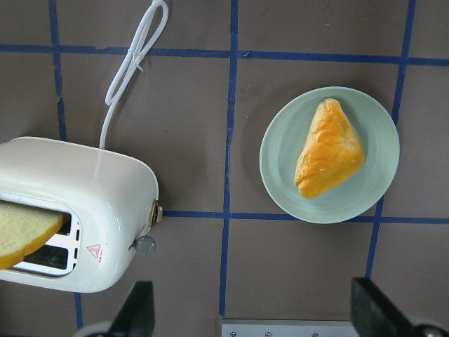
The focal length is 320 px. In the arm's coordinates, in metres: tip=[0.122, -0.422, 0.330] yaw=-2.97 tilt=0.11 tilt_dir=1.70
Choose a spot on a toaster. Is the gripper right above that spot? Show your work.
Toaster: pixel (103, 189)
Going straight down, the gripper lands at: (235, 163)
Error right in the image ≈ -0.149 m
Error up in the image ≈ -0.003 m
Image right, in the arm's axes = (cos(yaw), sin(yaw)) = (cos(-2.97), sin(-2.97)) = (-0.985, -0.171)
Image up, in the arm's axes = (-sin(yaw), cos(yaw)) = (0.171, -0.985)
Move = error right × image right + error up × image up = -0.149 × (-0.985, -0.171) + (-0.003) × (0.171, -0.985) = (0.146, 0.028) m
New position = tip + move = (0.122, -0.422) + (0.146, 0.028) = (0.268, -0.394) m
Length of the move = √(0.146² + 0.028²) = 0.149 m
Lined up (within 0.02 m)? 0.149 ≥ 0.02, so no
